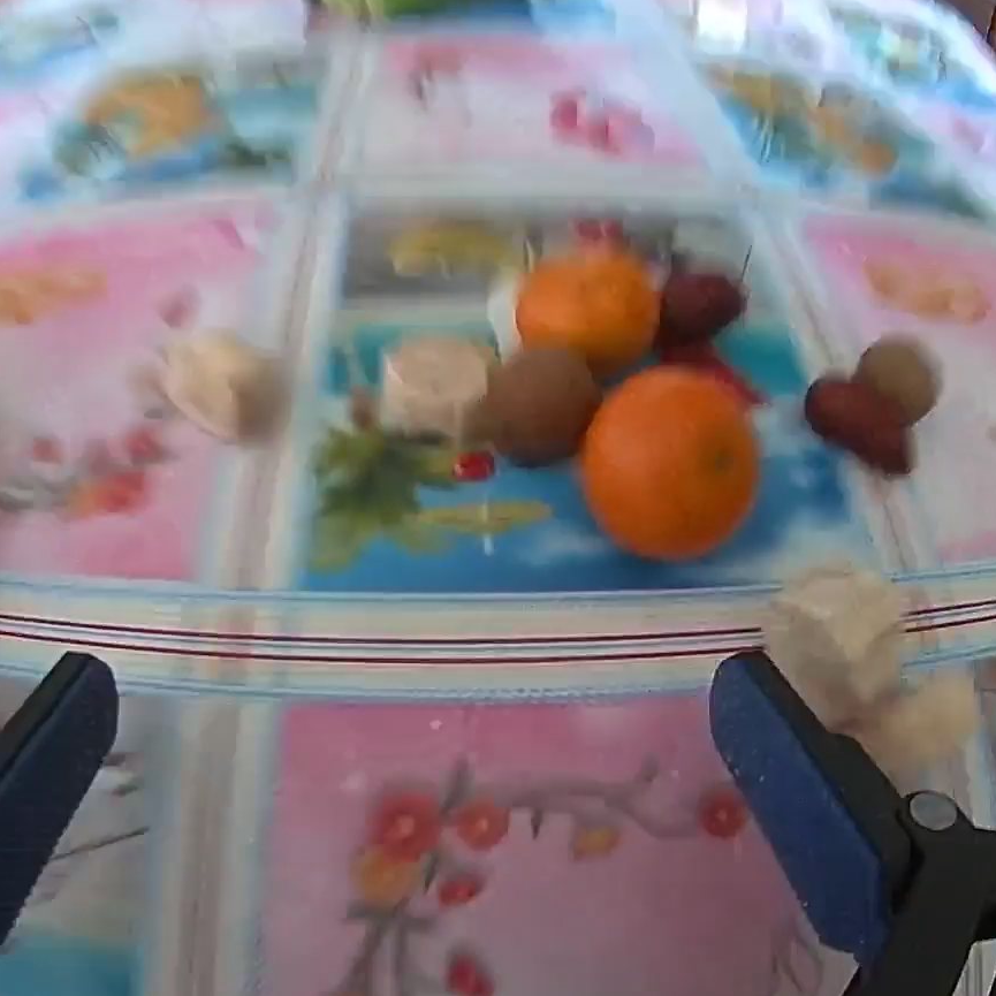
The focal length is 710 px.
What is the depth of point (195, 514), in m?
0.145
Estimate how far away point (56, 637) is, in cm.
12.8
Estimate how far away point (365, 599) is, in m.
0.133
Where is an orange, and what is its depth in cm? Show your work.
Position in the image: (673, 447)
Opposite edges: (668, 366), (668, 560)
Apparent size = 560 - 366 = 194 px
True size ≈ 3.5 cm
Depth = focal length * true size / apparent size = 710 * 3.5 / 194 = 12.8 cm
